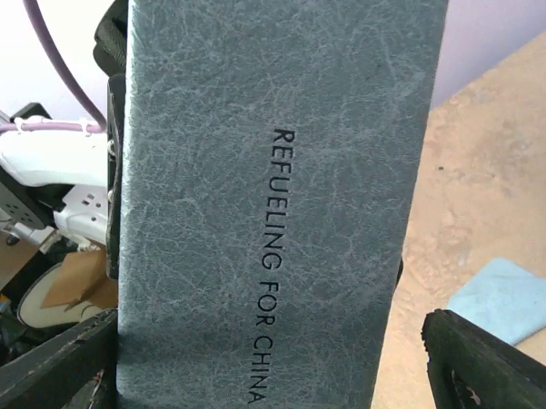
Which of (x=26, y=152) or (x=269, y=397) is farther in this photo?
(x=26, y=152)

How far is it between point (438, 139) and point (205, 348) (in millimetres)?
578

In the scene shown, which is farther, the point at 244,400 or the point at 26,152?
the point at 26,152

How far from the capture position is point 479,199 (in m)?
0.44

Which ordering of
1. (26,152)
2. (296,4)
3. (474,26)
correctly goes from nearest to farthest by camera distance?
(296,4)
(26,152)
(474,26)

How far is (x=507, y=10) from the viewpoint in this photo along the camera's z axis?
0.59 meters

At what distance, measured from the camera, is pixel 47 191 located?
0.40m

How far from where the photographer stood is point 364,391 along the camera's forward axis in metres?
0.09

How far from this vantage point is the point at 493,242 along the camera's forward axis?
38.4cm

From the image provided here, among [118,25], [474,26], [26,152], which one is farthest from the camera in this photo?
[474,26]

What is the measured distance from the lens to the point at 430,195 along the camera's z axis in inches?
19.53

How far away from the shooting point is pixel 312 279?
0.08m

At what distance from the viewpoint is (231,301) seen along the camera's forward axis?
8.0cm

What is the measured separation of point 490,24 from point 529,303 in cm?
50.7

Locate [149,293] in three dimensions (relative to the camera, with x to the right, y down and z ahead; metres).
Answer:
(-0.027, 0.019, 0.078)

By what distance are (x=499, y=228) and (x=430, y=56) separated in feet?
1.27

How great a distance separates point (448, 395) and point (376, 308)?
28mm

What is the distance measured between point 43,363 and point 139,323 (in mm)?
19

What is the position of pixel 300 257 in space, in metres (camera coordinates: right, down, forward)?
(0.006, 0.012, 0.080)

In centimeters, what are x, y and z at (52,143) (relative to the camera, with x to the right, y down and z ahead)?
(-20.6, -5.7, 33.0)

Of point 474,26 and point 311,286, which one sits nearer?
point 311,286

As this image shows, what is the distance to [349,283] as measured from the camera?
8.4 centimetres
